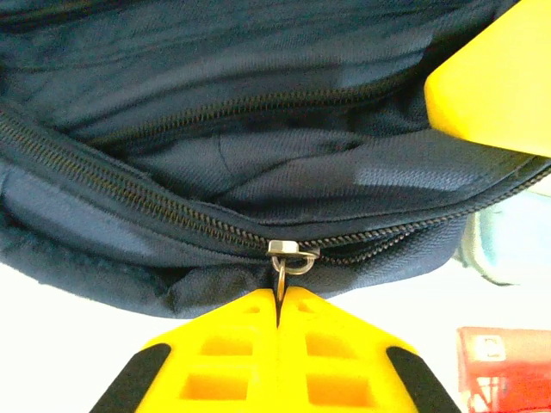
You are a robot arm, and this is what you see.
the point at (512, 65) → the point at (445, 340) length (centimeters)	24.8
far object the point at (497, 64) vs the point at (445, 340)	point at (445, 340)
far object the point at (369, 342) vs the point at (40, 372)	point at (40, 372)
